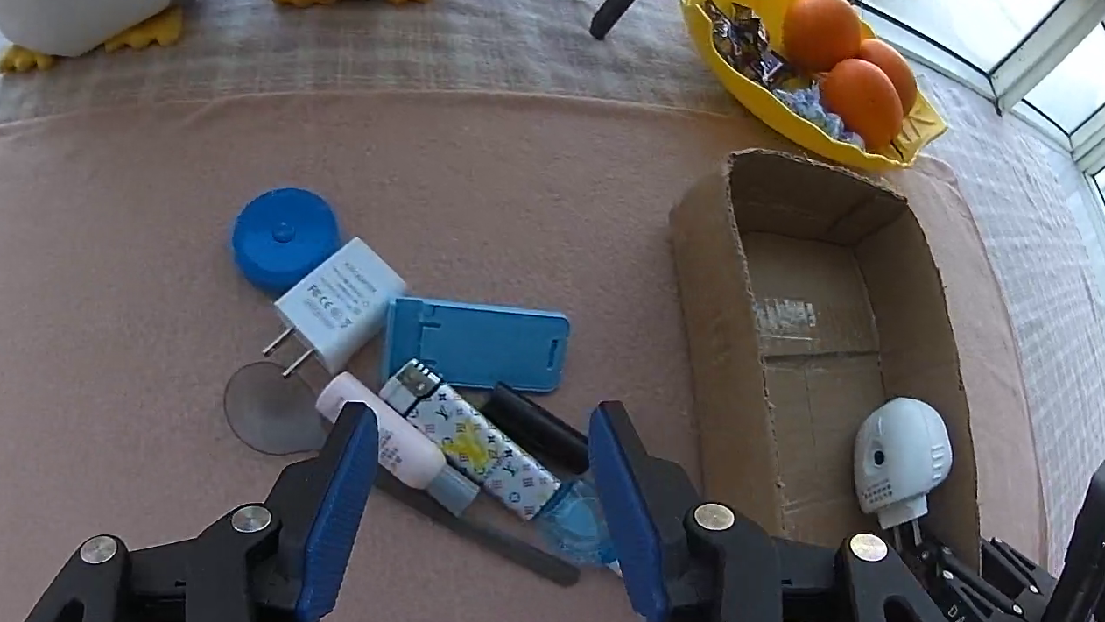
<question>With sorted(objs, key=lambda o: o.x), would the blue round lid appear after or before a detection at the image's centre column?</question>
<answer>Before</answer>
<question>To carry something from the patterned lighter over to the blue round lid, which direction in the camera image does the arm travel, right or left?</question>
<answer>Left</answer>
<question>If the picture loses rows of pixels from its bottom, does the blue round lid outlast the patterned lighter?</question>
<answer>Yes</answer>
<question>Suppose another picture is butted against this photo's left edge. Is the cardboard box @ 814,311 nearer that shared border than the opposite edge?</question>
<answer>No</answer>
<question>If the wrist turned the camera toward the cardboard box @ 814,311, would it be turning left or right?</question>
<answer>Right</answer>
